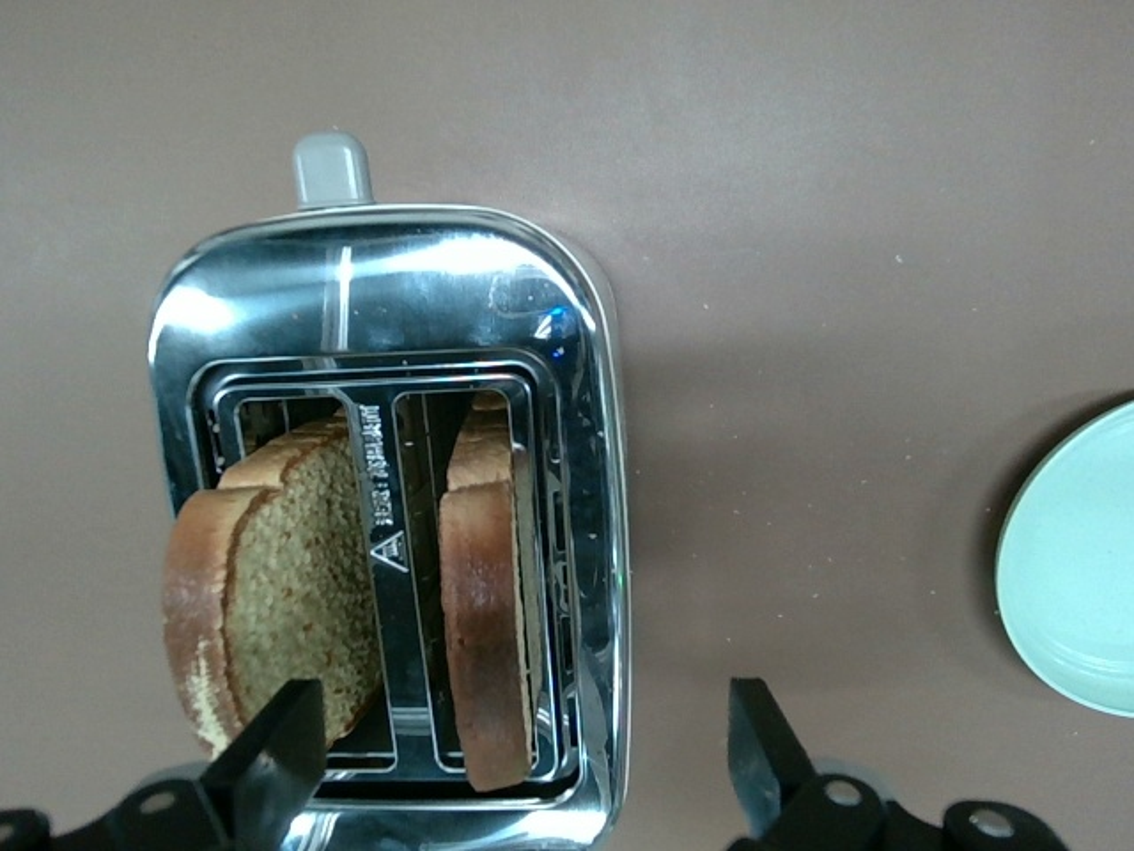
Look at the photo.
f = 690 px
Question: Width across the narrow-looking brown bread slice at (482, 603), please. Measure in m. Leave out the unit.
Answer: 0.021

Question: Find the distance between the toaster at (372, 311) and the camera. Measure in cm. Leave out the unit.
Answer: 20.6

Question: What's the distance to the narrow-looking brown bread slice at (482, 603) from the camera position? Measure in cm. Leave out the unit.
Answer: 18.5

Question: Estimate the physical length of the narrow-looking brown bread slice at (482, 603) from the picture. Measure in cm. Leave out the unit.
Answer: 11.9

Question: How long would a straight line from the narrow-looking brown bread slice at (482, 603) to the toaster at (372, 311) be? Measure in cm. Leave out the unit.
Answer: 9.2

